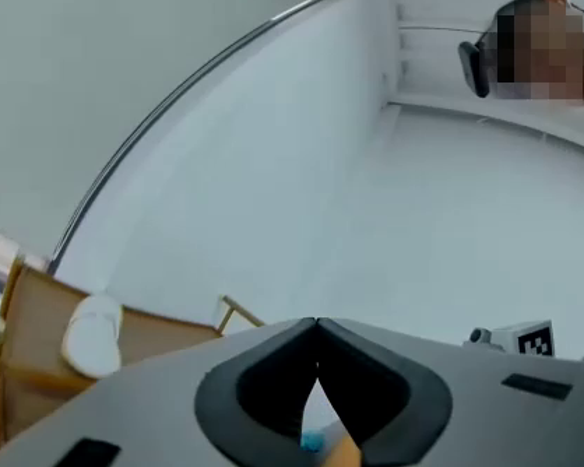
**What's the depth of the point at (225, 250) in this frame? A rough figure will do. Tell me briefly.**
The camera depth at the point at (225, 250) is 79 centimetres.

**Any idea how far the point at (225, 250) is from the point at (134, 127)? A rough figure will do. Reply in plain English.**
Straight-line distance, the point at (225, 250) to the point at (134, 127): 52 centimetres.

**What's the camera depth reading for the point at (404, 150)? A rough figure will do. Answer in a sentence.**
From the viewpoint of this photo, the point at (404, 150) is 138 centimetres away.

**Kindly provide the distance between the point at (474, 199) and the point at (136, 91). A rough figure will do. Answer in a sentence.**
distance from the point at (474, 199) to the point at (136, 91) is roughly 173 centimetres

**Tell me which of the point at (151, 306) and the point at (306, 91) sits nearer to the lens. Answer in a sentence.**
When the point at (151, 306) and the point at (306, 91) are compared by distance to the camera, the closer is the point at (151, 306).

